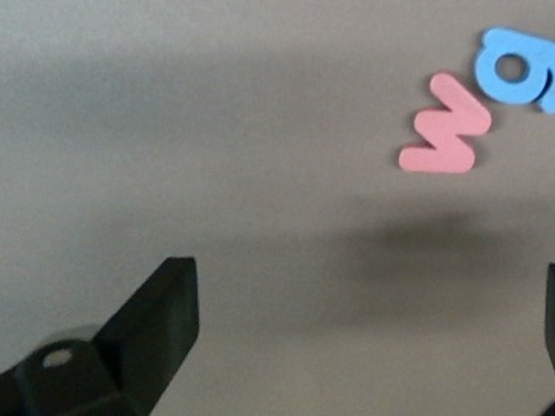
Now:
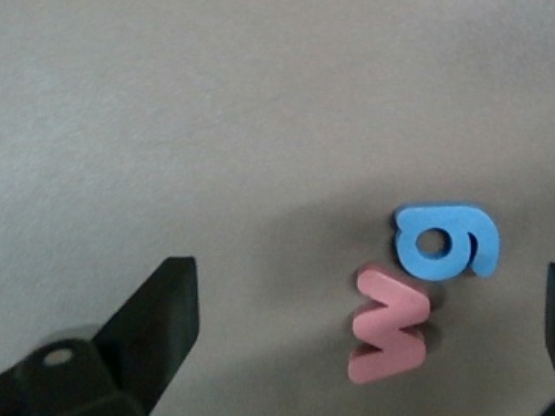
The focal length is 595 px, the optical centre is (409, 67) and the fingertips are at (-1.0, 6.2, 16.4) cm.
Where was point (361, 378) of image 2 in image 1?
[410, 167]
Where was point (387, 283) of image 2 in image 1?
[458, 91]
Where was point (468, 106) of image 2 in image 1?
out of view
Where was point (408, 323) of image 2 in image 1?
[466, 132]
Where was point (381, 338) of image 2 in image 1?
[438, 138]
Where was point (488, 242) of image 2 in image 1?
out of view
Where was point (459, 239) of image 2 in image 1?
[537, 71]
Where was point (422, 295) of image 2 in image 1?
[486, 112]
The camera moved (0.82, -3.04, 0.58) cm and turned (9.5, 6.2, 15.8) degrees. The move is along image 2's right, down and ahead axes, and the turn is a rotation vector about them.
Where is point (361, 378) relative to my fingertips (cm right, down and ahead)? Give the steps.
Match in image 1: (410, 167)
Lens distortion: small
Without the rotation = (410, 167) rotated by (-9.5, -6.2, -15.8) degrees = (387, 276)
Shift in y = 276 − 378 = -102 px
Pixels from centre = 276 − 67 = 209 px
Depth = (focal length × move down − pixels from centre × move ahead) ÷ shift = (595 × (-3.04) − 209 × 0.58) ÷ (-102) = (-1808.8 − 121.22) ÷ (-102) = -1930.02 ÷ (-102) = 18.9 cm
Right of the camera = (x − centre x) × depth ÷ focal length = (361 − 409) × 18.9 ÷ 595 = -1.5 cm
Down from the camera = (y − centre y) × depth ÷ focal length = (378 − 67) × 18.9 ÷ 595 = 9.9 cm
From the fingertips = (right, down, depth) − fingertips = (-1.5, 9.9, 18.9) − (-1.0, 6.2, 16.4) = (-0.5, 3.7, 2.5) cm
Between the fingers? no
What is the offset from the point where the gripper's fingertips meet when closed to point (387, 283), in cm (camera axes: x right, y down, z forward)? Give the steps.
Match in image 1: (458, 91)
Lens distortion: small
Without the rotation = (458, 91) rotated by (-9.5, -6.2, -15.8) degrees = (413, 184)
Shift in y = 184 − 283 = -99 px
Pixels from centre = 184 − 67 = 117 px
Depth = (focal length × move down − pixels from centre × move ahead) ÷ shift = (595 × (-3.04) − 117 × 0.58) ÷ (-99) = (-1808.8 − 67.86) ÷ (-99) = -1876.66 ÷ (-99) = 19.0 cm
Right of the camera = (x − centre x) × depth ÷ focal length = (387 − 409) × 19.0 ÷ 595 = -0.7 cm
Down from the camera = (y − centre y) × depth ÷ focal length = (283 − 67) × 19.0 ÷ 595 = 6.9 cm
From the fingertips = (right, down, depth) − fingertips = (-0.7, 6.9, 19.0) − (-1.0, 6.2, 16.4) = (0.3, 0.7, 2.6) cm
Between the fingers? no
